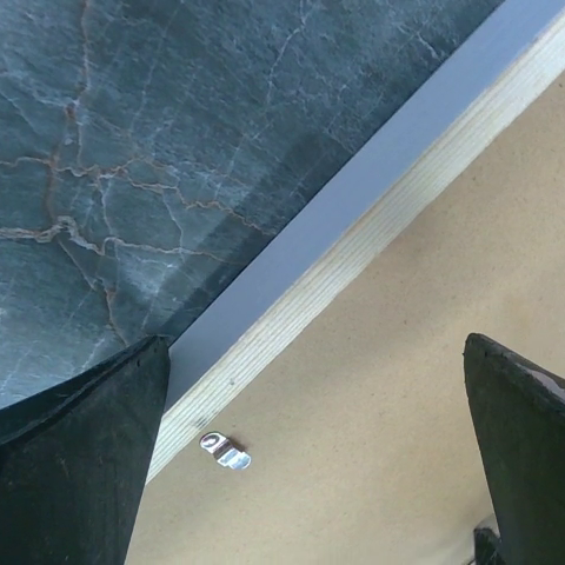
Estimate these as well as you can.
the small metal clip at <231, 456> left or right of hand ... Left
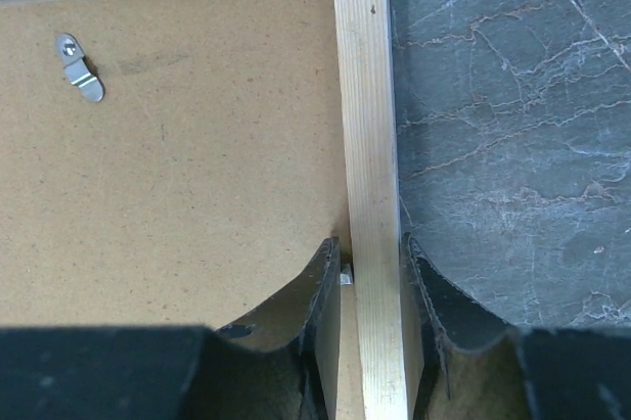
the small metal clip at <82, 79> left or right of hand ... Left
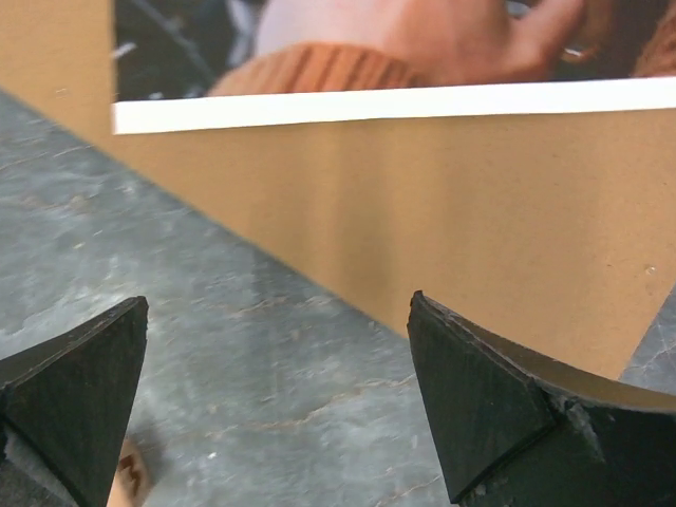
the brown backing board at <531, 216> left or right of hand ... Right
